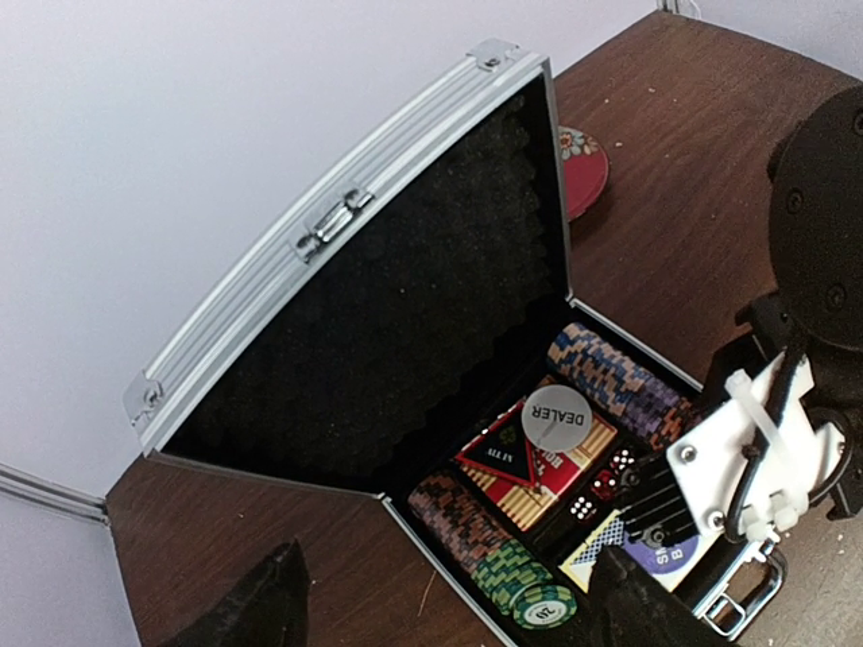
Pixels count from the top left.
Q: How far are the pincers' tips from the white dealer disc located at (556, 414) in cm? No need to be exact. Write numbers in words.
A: twenty-one centimetres
